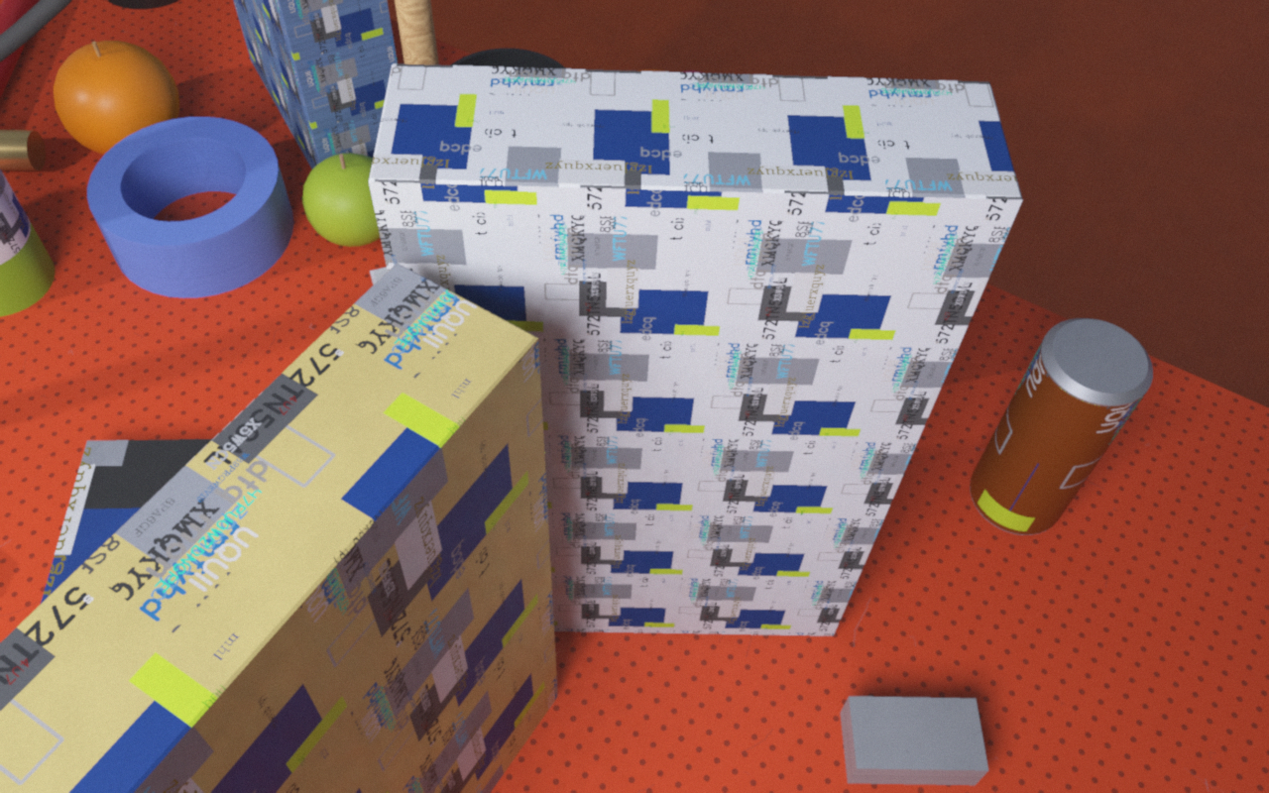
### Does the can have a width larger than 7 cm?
No

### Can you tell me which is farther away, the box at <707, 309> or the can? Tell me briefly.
The can lies farther out.

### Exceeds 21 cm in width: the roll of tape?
No

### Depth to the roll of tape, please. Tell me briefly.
That's 74.9 cm.

